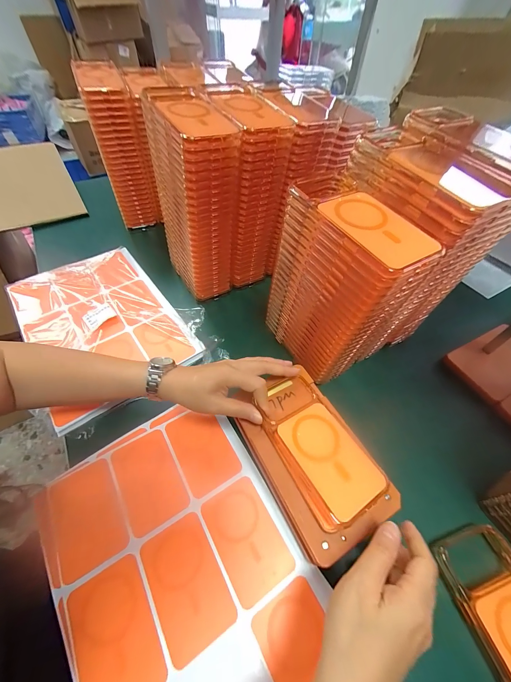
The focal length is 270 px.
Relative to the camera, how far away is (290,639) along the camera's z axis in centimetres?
26.3

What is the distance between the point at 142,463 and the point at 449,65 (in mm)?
1747

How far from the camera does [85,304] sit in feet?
1.652

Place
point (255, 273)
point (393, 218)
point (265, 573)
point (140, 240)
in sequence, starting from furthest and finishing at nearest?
1. point (140, 240)
2. point (255, 273)
3. point (265, 573)
4. point (393, 218)

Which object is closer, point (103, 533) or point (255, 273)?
point (103, 533)

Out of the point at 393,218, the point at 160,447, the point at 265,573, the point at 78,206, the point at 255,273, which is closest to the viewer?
the point at 393,218

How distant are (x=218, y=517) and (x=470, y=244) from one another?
419 millimetres

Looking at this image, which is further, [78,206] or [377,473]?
[78,206]

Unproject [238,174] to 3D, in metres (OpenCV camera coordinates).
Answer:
(-0.024, -0.233, 0.375)

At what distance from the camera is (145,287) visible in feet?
1.734

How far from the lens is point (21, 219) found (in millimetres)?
889

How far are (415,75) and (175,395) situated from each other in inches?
65.59

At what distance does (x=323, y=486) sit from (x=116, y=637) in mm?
248

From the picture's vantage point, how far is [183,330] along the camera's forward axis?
1.538 feet

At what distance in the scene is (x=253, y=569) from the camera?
301 mm

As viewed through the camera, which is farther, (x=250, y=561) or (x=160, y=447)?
(x=160, y=447)

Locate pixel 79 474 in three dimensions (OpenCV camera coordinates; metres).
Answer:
(-0.225, 0.171, 0.343)

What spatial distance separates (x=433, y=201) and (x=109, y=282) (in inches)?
21.50

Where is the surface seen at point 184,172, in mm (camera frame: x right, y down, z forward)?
(-91, -216, 343)

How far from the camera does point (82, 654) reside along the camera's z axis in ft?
0.843

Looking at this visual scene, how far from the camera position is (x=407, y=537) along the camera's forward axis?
25.7 cm

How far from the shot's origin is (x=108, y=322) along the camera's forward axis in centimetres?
47.5

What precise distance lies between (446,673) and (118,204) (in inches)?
37.11
